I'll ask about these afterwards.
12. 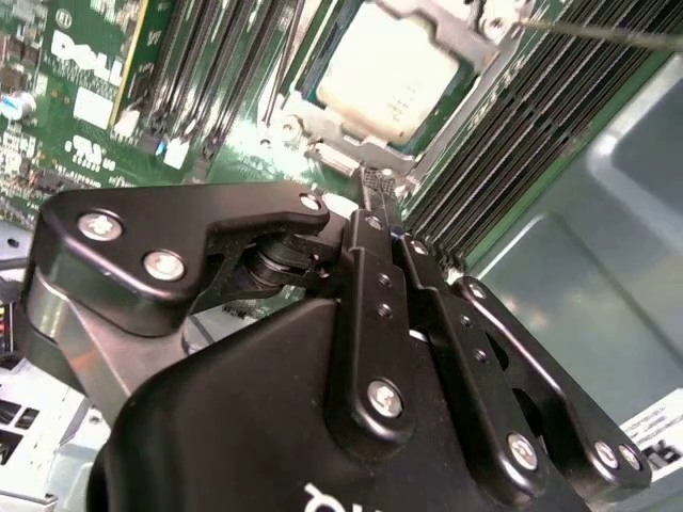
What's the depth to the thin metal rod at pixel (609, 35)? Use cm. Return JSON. {"estimate_cm": 11.2}
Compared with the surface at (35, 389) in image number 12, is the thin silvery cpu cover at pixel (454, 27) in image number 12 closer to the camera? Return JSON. {"estimate": true}
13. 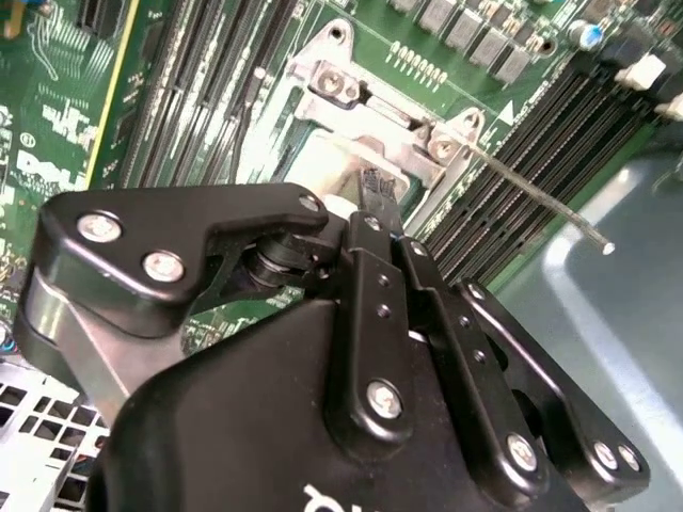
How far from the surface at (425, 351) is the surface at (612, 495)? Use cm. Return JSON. {"estimate_cm": 4.5}
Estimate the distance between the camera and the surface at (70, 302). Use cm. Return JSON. {"estimate_cm": 6.9}
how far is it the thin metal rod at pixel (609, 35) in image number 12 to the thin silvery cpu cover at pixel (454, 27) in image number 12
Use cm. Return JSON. {"estimate_cm": 5.1}
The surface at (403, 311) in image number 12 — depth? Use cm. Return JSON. {"estimate_cm": 9.3}
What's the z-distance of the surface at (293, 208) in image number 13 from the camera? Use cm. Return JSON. {"estimate_cm": 11.0}
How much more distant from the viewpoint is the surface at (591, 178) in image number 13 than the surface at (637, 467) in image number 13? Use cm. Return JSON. {"estimate_cm": 7.7}
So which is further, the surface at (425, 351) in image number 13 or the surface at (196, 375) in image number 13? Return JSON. {"estimate": "surface at (425, 351) in image number 13"}
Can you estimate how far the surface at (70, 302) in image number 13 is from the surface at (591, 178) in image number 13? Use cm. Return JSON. {"estimate_cm": 17.7}
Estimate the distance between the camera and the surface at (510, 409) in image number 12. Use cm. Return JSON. {"estimate_cm": 8.0}
